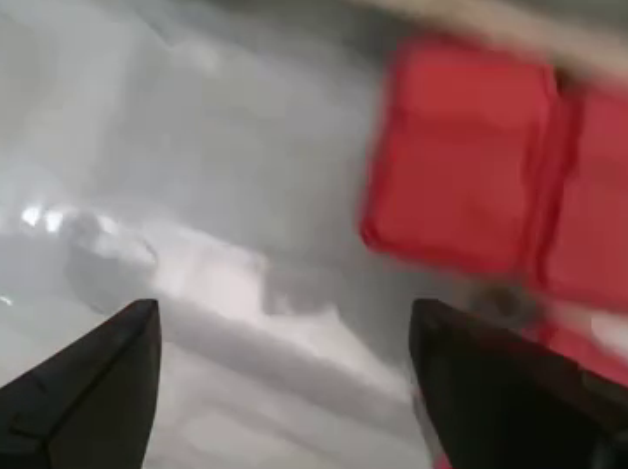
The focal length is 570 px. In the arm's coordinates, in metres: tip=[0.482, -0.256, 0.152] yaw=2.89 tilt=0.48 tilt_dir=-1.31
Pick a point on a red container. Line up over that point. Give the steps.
Red container: pixel (564, 190)
Spot straight below the gripper: (342, 285)
Offset right in the picture ≈ 0.067 m
Offset up in the picture ≈ 0.032 m
Picture right, in the arm's axes = (cos(yaw), sin(yaw)) = (cos(2.89), sin(2.89)) = (-0.969, 0.249)
Picture up, in the arm's axes = (-sin(yaw), cos(yaw)) = (-0.249, -0.969)
Move = offset right × picture right + offset up × picture up = 0.067 × (-0.969, 0.249) + 0.032 × (-0.249, -0.969) = (-0.073, -0.014) m
Goal = tip + move = (0.482, -0.256) + (-0.073, -0.014) = (0.409, -0.270) m
Distance to move = √((-0.073)² + (-0.014)²) = 0.074 m
Lined up to begin with (within 0.02 m)? 0.074 ≥ 0.02, so no
